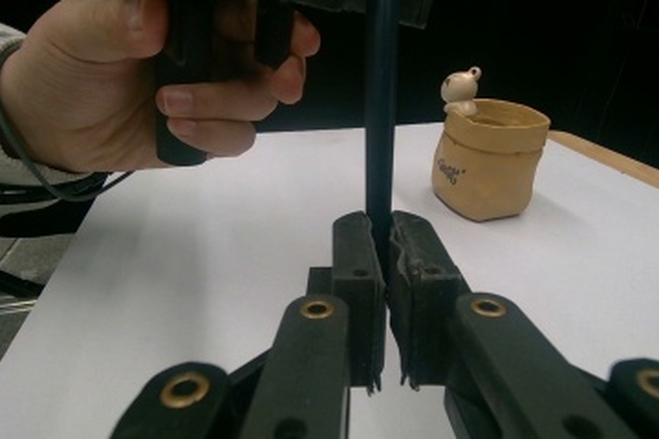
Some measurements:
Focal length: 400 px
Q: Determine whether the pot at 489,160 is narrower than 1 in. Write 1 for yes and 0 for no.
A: 0
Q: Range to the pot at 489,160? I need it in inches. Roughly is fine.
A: Relative to the camera, the pot at 489,160 sits at a depth of 11 in.
